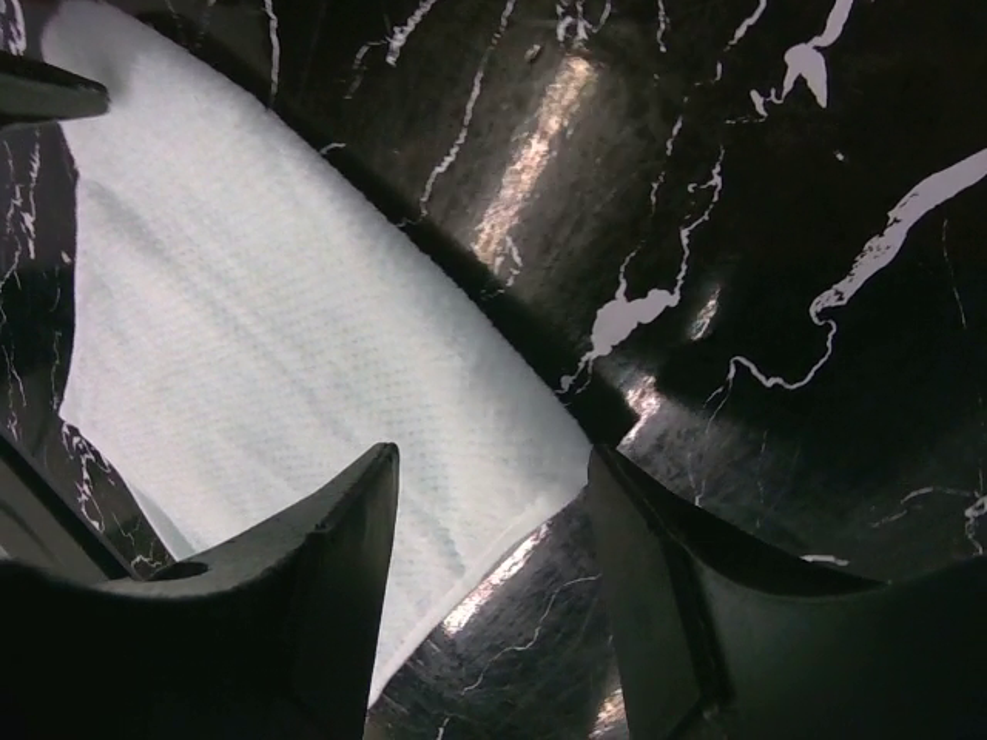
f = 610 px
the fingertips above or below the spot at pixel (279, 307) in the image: below
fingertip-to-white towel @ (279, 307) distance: 4.7 in
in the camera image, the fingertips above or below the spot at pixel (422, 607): above
